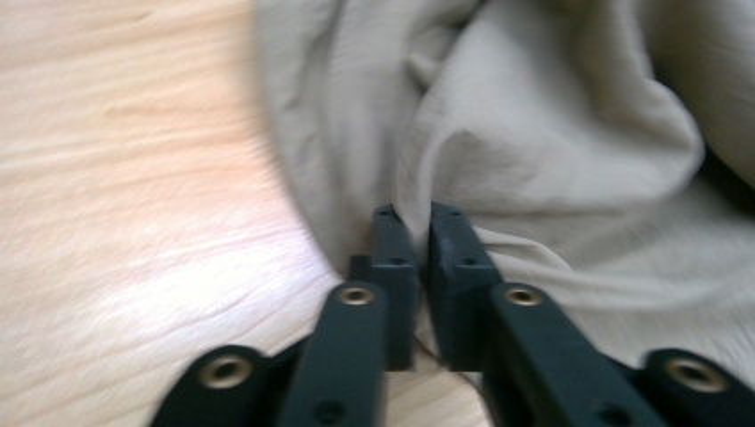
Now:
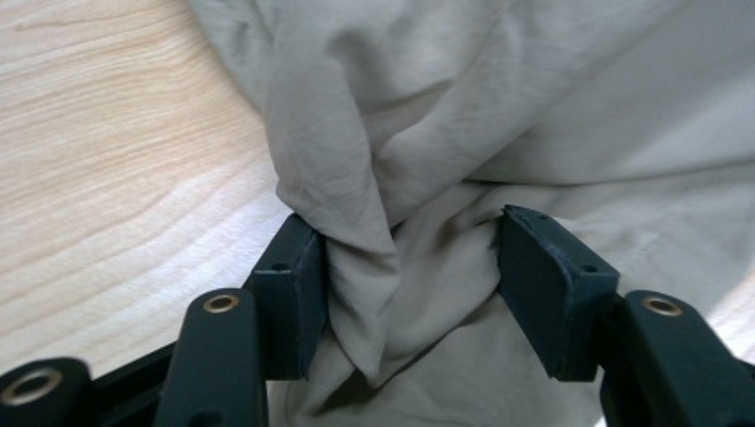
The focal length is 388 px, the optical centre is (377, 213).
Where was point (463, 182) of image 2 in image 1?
hidden
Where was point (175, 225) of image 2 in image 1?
[259, 325]
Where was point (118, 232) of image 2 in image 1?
[203, 327]
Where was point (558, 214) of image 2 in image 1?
[596, 340]
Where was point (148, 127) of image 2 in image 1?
[233, 223]
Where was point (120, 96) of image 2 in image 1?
[206, 189]
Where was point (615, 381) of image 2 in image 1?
on the gripper
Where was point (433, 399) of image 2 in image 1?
out of view
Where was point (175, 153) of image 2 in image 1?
[259, 253]
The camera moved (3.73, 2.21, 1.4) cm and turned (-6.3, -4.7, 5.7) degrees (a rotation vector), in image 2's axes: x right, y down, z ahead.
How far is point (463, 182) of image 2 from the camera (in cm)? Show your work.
Same point in image 1: hidden, so can't triangulate
Depth by eye ≈ 11.0 cm
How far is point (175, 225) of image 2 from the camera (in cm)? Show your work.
Same point in image 1: (259, 325)
Lens distortion: small
With the camera's turn undone = (259, 325) rotated by (6.3, 4.7, -5.7) degrees = (305, 287)
Shift in x = 305 − 175 = 130 px
Pixels from centre = 305 − 377 = -72 px
Depth = (focal length × move right − pixels from centre × move ahead) / shift = (388 × 3.73 − (-72) × 1.4) / 130 = (1447.24 − (-100.8)) / 130 = 1548.04 / 130 = 11.9 cm
